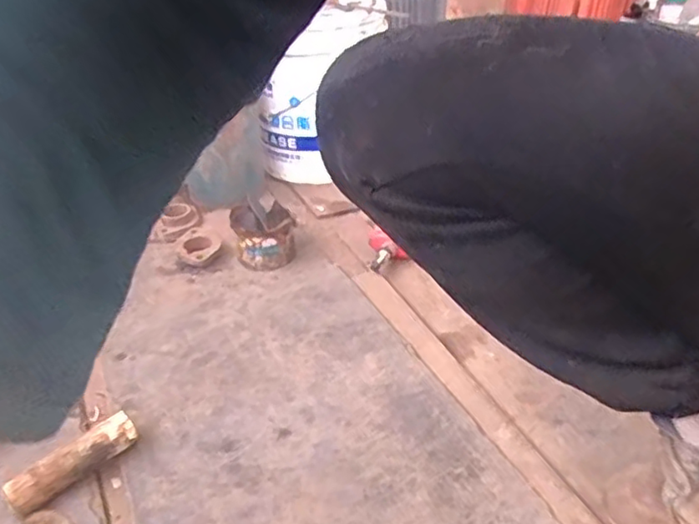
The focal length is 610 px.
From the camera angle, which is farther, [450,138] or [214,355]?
[214,355]

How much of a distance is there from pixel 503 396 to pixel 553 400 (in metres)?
0.058

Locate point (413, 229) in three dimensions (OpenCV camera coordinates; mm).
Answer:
(50, -25, 503)

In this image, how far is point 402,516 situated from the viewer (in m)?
0.622

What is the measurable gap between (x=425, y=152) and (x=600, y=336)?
213 millimetres

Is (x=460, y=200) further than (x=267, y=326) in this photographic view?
No

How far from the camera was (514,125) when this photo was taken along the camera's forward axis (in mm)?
469

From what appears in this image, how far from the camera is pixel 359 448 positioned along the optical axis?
689 millimetres

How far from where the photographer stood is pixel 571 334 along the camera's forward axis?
1.750ft

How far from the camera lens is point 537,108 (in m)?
0.467

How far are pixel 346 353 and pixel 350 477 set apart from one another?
0.196 m

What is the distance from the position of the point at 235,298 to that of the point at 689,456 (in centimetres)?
61.3

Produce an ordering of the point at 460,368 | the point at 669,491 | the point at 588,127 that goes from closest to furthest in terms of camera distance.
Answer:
the point at 588,127
the point at 669,491
the point at 460,368

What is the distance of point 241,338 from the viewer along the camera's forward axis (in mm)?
847

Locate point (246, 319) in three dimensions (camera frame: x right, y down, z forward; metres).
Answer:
(-0.153, 0.086, 0.884)

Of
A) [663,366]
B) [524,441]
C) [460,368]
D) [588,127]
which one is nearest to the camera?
[588,127]

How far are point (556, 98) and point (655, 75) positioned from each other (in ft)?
0.215

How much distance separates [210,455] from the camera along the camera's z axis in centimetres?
68.0

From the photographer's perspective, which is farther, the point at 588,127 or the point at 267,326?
the point at 267,326

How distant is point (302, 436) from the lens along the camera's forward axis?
0.701 m

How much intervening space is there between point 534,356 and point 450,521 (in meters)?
0.195

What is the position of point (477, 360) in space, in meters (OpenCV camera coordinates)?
(0.168, 0.133, 0.835)

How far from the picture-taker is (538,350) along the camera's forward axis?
559 mm
